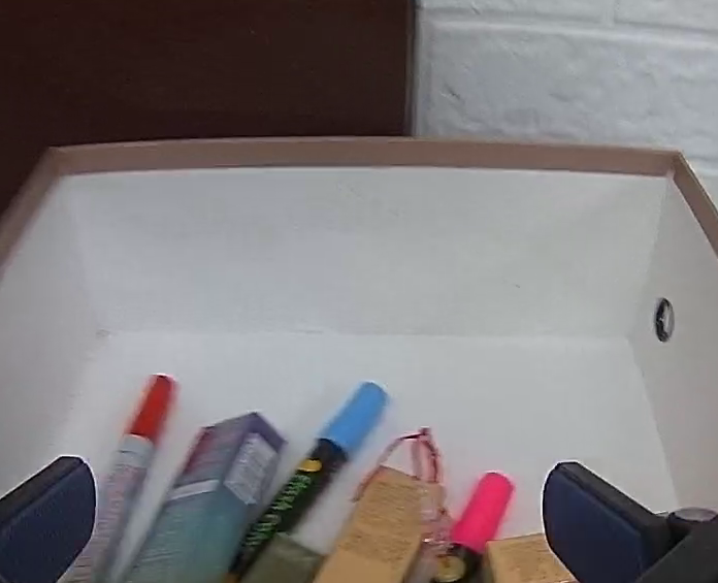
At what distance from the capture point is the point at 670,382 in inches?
13.66

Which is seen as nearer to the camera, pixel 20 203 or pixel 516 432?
pixel 20 203

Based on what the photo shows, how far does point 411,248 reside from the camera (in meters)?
0.376

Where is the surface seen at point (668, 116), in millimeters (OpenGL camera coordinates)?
(170, 95, -390)

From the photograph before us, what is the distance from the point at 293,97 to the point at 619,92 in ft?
0.572

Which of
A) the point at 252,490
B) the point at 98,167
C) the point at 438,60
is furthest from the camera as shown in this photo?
the point at 438,60

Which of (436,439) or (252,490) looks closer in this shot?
(252,490)

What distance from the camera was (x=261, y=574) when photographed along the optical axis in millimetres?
280

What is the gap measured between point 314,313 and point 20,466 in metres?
0.171

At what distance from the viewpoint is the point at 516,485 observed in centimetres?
33.9

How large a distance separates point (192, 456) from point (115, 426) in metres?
0.063

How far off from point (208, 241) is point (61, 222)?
7.4cm

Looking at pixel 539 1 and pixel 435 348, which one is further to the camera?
pixel 435 348

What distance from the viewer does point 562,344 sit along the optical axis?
407 millimetres

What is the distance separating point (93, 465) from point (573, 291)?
256 millimetres

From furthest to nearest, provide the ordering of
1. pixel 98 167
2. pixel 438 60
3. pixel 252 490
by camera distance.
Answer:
pixel 438 60
pixel 98 167
pixel 252 490

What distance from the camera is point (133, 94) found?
0.347 m

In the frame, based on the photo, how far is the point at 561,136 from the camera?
15.83 inches

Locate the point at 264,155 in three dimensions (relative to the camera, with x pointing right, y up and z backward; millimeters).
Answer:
(-43, 62, -346)

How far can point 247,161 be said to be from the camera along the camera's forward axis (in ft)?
1.140

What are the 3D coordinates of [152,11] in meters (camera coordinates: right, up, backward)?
(-0.092, 0.126, -0.323)

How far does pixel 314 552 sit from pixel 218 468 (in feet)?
0.173

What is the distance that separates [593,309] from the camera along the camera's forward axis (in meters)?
0.396
